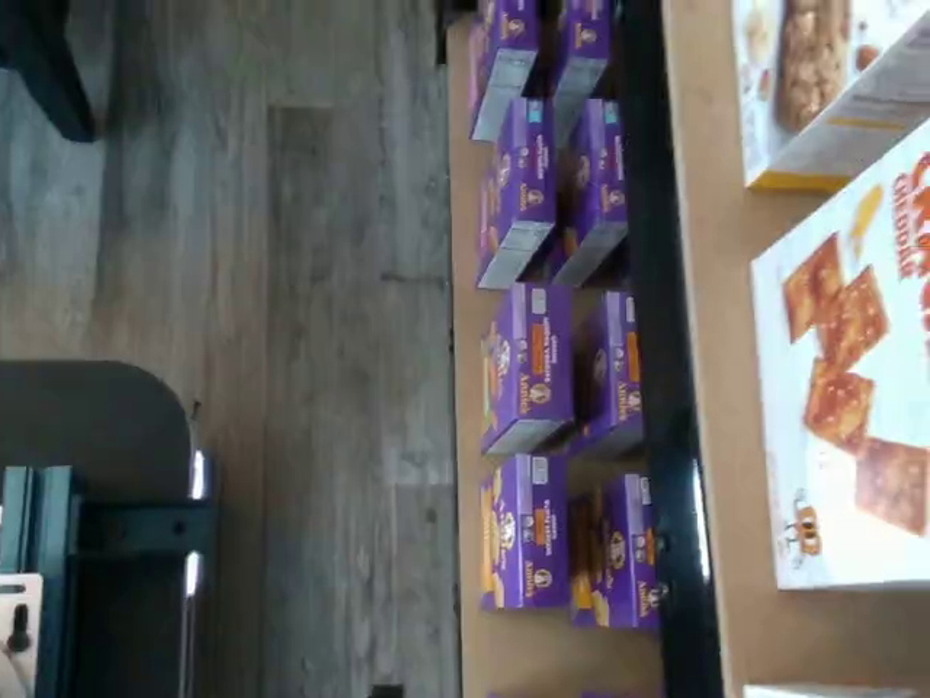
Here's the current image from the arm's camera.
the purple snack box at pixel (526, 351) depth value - 838 mm
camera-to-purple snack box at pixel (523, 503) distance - 799 mm
